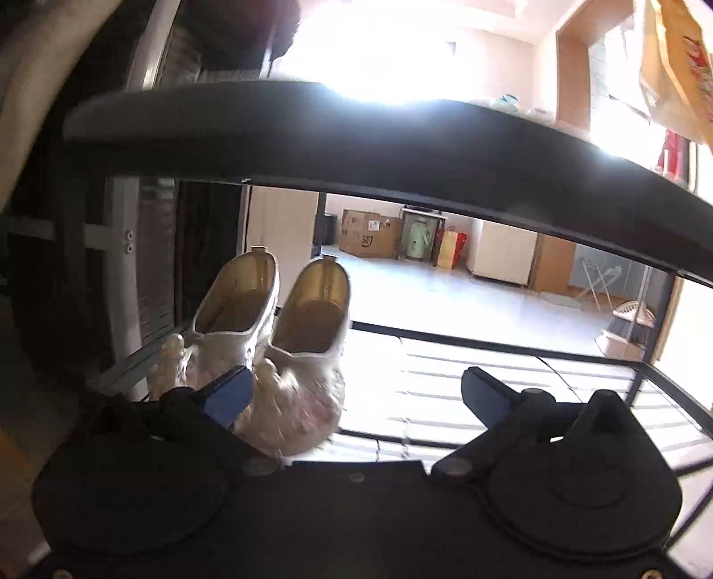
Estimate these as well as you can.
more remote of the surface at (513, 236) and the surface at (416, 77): The surface at (416, 77).
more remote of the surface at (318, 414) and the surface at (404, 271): The surface at (404, 271).
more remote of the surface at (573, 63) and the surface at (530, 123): The surface at (573, 63).
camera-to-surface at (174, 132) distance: 0.5 feet.
